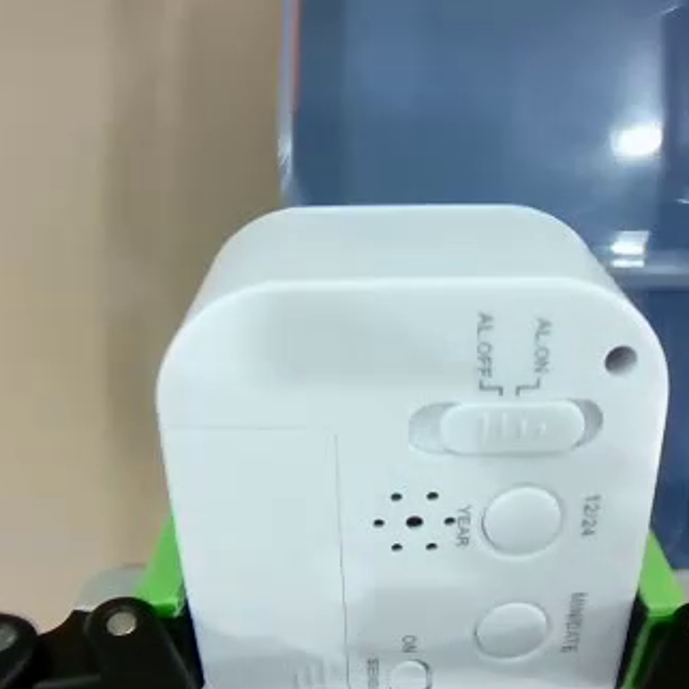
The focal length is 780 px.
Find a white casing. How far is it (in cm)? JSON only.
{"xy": [377, 369], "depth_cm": 9.2}
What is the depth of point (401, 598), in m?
0.102
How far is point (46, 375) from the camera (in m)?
0.368
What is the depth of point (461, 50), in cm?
38.8
